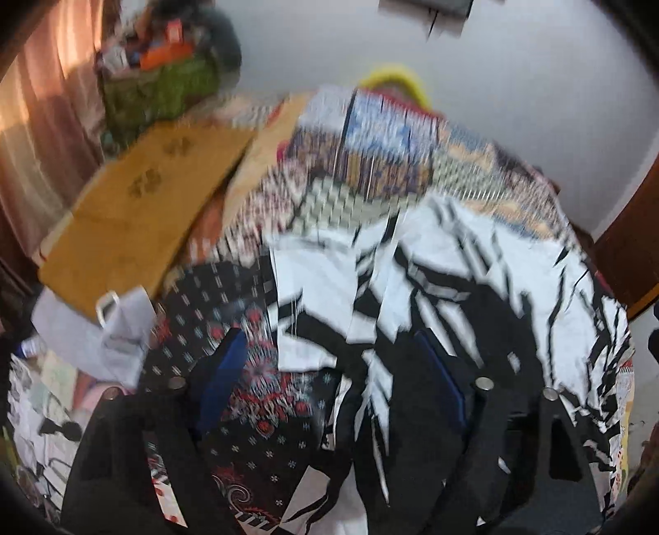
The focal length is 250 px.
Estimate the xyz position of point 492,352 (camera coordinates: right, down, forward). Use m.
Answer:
(0.147, 0.078, 0.186)

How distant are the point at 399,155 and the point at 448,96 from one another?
101.6 centimetres

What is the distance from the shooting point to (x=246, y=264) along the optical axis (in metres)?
0.24

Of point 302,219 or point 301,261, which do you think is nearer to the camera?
point 301,261

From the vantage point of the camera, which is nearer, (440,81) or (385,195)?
(385,195)

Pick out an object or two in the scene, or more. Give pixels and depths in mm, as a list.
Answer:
- pale folded cloth [120, 341]: 219 mm

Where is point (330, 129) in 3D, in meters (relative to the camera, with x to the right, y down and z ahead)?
(0.001, -0.279, 0.463)

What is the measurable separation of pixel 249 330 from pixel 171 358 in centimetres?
7.5

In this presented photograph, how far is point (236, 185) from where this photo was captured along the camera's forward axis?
1.215 feet

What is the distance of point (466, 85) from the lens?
93.1cm

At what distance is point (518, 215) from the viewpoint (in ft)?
1.14

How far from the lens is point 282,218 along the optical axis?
0.33 metres

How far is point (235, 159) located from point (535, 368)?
22.58 inches

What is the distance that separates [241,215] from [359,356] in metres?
0.23

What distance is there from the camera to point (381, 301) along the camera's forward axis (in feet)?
0.73

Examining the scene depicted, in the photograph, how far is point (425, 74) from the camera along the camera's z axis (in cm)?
94.9

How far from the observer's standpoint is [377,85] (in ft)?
3.49

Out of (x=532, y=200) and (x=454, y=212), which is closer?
(x=454, y=212)
